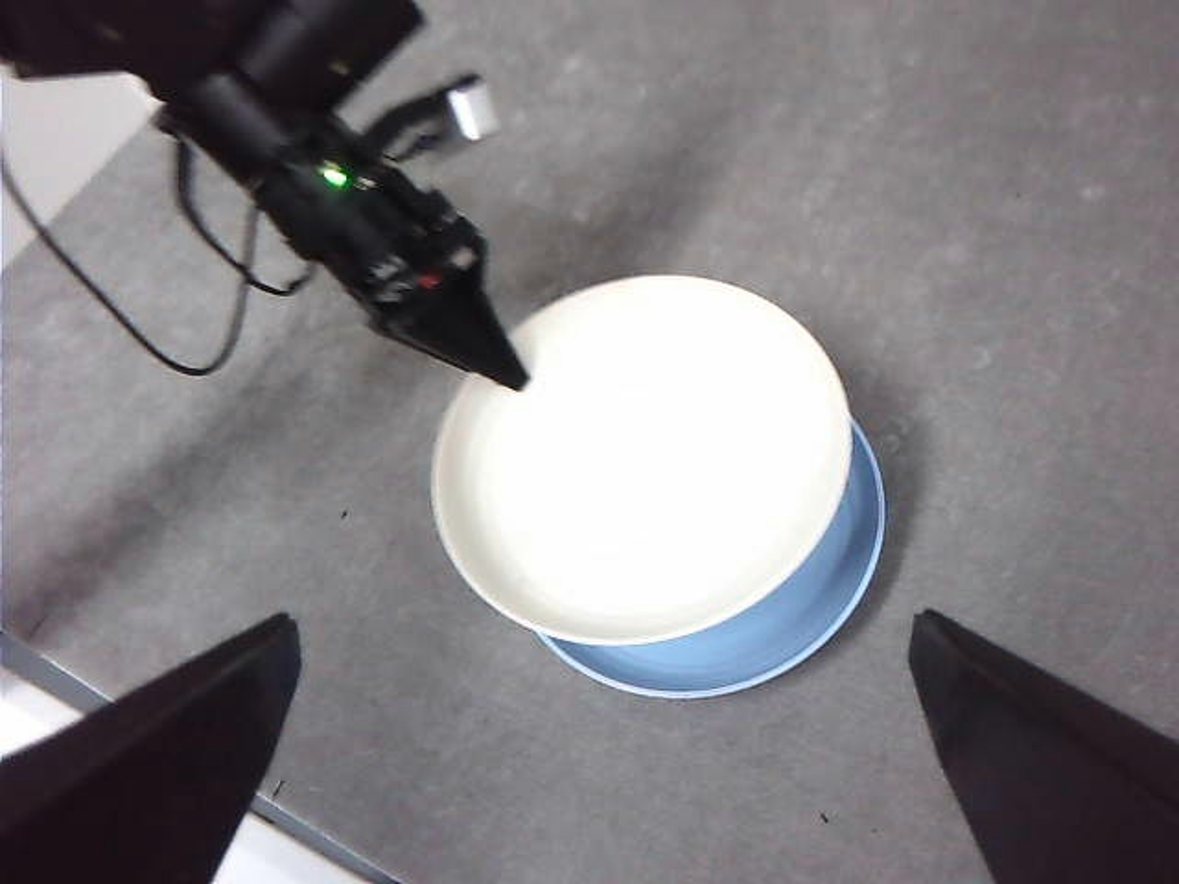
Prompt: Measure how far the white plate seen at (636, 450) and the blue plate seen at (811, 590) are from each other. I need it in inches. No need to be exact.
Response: 4 inches

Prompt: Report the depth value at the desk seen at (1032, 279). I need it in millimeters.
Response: 475 millimeters

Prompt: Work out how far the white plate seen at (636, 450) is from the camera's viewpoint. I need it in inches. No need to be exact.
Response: 16 inches

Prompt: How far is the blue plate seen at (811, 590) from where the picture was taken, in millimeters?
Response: 409 millimeters

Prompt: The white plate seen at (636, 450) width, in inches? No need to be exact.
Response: 8 inches

